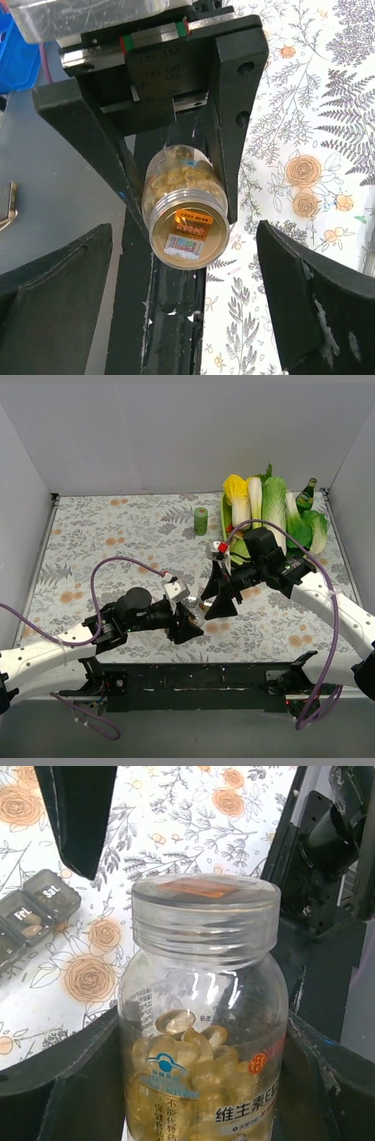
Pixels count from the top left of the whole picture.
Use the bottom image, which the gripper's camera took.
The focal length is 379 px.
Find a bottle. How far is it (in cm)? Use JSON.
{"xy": [199, 972], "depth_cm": 9.2}
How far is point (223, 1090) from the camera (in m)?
0.10
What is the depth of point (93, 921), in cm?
32.2
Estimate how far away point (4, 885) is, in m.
0.30
